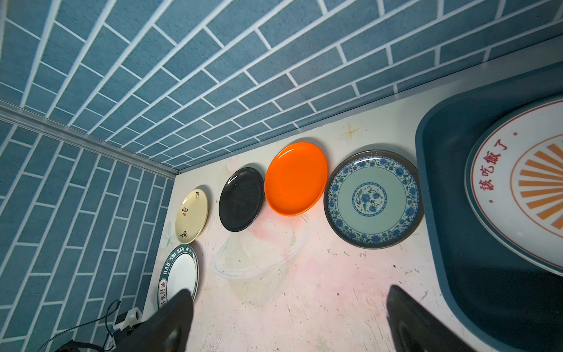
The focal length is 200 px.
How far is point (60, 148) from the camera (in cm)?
55.0
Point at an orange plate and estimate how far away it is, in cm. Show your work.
Location: (298, 170)
Edges: (284, 215), (307, 142)
Apparent size = sqrt((307 - 284)^2 + (215 - 142)^2) = 77 px
Physical size ≈ 15.0 cm
Depth = focal length * physical size / apparent size = 200 * 15.0 / 77 = 39.0 cm
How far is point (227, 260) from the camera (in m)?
0.468
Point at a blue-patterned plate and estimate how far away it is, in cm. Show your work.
Location: (374, 213)
Edges: (365, 151), (379, 247)
Apparent size = sqrt((379 - 365)^2 + (247 - 151)^2) = 97 px
Physical size ≈ 14.9 cm
Depth = focal length * physical size / apparent size = 200 * 14.9 / 97 = 30.7 cm
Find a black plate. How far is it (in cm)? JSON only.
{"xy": [241, 199], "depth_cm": 48.9}
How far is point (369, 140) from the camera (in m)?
0.360
